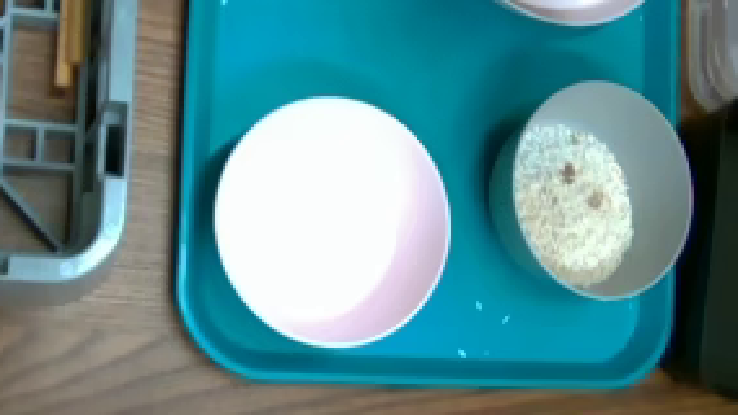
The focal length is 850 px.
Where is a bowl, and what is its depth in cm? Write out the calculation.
Location: (330, 206)
Edge pixels: (332, 97), (332, 346)
Size in pixels = 346 - 97 = 249 px
Physical size: about 12.1 cm
Depth = focal length * physical size / size in pixels = 850 * 12.1 / 249 = 41.3 cm
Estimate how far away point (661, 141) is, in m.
0.482
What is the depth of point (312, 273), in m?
0.429
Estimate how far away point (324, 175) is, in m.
0.427
